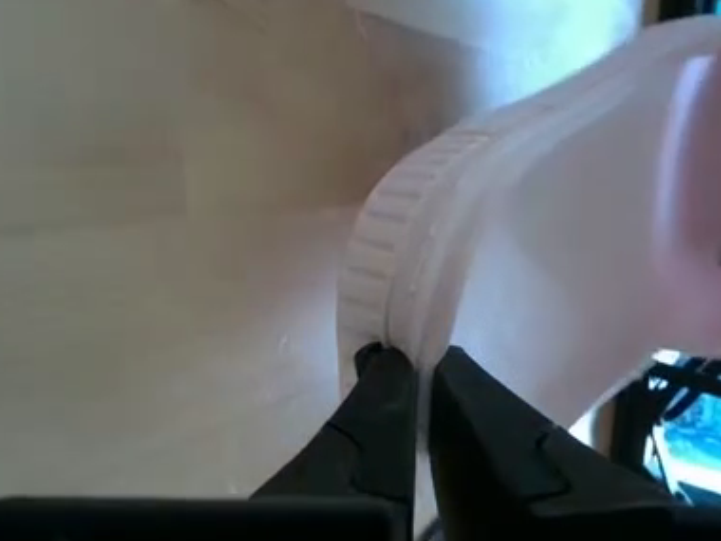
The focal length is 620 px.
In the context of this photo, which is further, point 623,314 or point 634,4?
point 634,4

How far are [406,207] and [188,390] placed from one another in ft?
0.192

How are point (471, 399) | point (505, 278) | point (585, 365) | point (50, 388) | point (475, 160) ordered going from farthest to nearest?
point (585, 365) → point (505, 278) → point (475, 160) → point (50, 388) → point (471, 399)

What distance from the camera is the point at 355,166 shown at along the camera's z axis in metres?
0.163

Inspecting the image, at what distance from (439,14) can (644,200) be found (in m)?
0.083

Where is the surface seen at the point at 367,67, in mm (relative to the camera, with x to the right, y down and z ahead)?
(2, -53, 161)

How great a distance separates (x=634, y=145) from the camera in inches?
6.90

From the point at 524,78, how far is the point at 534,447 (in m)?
0.209

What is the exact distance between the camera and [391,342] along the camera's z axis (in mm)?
111

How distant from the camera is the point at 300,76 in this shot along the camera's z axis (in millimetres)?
140

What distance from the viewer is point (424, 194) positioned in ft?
0.409

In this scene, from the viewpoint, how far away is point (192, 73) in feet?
0.379

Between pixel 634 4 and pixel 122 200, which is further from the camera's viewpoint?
pixel 634 4

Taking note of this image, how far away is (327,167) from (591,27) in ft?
0.720

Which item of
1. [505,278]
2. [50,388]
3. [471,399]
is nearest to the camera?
[471,399]

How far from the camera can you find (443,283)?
11.2cm

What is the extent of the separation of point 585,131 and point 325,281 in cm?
7.8

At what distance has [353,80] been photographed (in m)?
0.157

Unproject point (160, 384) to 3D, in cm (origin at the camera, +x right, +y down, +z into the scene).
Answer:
(-4.0, 2.3, 12.1)

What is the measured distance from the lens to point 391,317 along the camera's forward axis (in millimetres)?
112

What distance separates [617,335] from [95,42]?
16.1 cm

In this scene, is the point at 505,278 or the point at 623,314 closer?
the point at 505,278

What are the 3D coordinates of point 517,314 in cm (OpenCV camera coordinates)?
(4.0, 1.1, 16.1)
